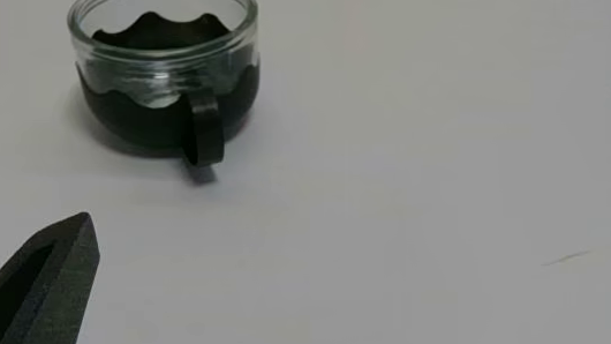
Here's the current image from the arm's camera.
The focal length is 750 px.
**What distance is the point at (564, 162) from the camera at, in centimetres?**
32.1 cm

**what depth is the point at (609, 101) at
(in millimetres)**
362 mm

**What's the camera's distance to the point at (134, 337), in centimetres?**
23.9 cm

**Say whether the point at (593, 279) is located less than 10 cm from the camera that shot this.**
no

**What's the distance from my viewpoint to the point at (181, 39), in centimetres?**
32.2 cm

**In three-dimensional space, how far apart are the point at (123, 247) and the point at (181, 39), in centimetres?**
9.6 cm

